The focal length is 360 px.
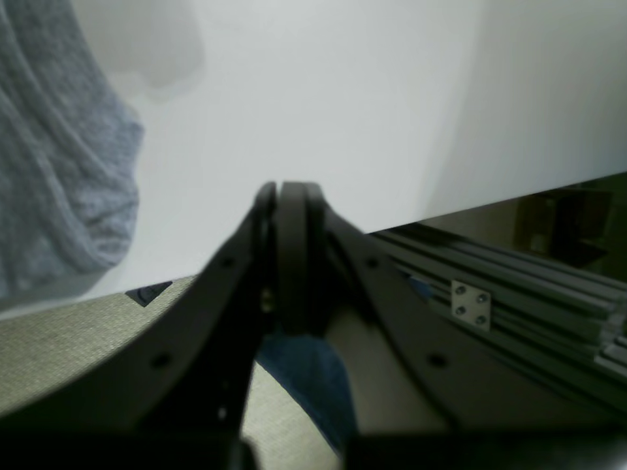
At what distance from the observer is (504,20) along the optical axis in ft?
0.91

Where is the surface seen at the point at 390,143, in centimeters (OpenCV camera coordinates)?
(5.1, -6.2, 24.2)

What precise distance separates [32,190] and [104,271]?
4.6cm

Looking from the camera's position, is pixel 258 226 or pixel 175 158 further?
pixel 175 158

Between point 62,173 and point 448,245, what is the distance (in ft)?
1.51

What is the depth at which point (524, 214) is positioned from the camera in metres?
1.82

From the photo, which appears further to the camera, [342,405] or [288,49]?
[342,405]

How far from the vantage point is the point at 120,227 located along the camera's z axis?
158mm

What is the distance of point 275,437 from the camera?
126.7 centimetres

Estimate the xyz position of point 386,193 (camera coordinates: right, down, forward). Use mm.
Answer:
(51, -29, 253)

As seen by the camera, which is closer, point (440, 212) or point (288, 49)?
point (288, 49)

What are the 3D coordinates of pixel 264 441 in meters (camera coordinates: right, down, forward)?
(-0.174, 0.724, 1.244)

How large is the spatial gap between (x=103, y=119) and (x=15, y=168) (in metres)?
0.04

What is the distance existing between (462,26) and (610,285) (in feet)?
1.01

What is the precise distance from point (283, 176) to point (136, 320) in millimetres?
905

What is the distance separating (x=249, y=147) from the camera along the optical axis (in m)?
0.19

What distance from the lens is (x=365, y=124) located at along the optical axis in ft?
0.74

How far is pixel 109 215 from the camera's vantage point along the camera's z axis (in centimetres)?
15.5

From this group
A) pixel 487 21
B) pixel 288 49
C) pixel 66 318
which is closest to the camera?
pixel 288 49

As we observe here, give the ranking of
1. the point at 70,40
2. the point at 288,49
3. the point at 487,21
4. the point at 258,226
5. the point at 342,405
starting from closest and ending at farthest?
the point at 258,226
the point at 70,40
the point at 288,49
the point at 487,21
the point at 342,405

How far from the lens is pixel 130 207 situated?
0.16 m

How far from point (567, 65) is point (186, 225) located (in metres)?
0.38

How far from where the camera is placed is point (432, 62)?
0.805ft
